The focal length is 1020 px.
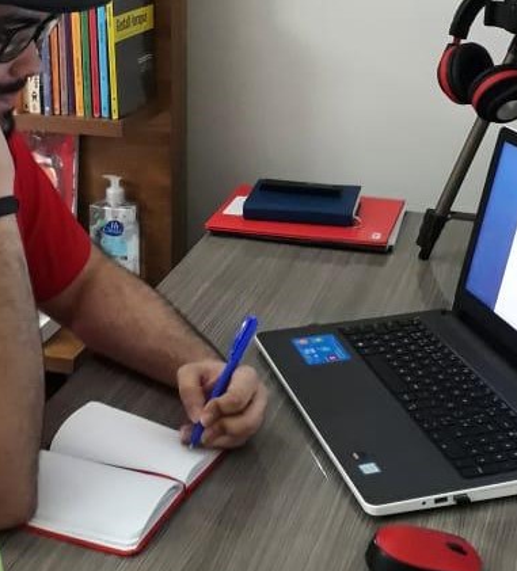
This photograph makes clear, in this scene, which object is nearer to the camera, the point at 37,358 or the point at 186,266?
the point at 37,358

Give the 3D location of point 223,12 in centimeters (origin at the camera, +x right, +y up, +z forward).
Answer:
(-7, 53, 197)

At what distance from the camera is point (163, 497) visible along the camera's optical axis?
0.98 metres

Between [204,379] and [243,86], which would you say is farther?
[243,86]

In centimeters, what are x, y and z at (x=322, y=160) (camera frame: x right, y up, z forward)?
(13, 25, 202)

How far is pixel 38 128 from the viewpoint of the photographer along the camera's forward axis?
6.15ft

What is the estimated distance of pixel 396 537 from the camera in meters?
0.90

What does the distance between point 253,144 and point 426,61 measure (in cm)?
38

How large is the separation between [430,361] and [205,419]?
1.07 ft

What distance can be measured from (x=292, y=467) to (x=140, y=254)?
1.03 m

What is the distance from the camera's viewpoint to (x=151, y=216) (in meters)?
2.02

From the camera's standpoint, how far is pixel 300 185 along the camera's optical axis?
182 cm

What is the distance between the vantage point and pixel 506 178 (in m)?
1.33

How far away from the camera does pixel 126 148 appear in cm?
199

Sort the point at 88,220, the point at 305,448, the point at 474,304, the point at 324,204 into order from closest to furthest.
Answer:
the point at 305,448
the point at 474,304
the point at 324,204
the point at 88,220

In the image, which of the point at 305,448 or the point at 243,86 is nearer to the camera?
the point at 305,448

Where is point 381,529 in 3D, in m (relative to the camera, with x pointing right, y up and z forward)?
(0.11, -0.22, 0.93)

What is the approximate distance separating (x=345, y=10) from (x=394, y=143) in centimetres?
27

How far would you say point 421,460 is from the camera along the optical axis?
1.05 metres

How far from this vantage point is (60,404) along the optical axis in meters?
1.18

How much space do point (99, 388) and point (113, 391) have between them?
2 cm

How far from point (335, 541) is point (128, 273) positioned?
0.59 meters

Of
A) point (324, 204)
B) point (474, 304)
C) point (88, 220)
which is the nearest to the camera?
point (474, 304)
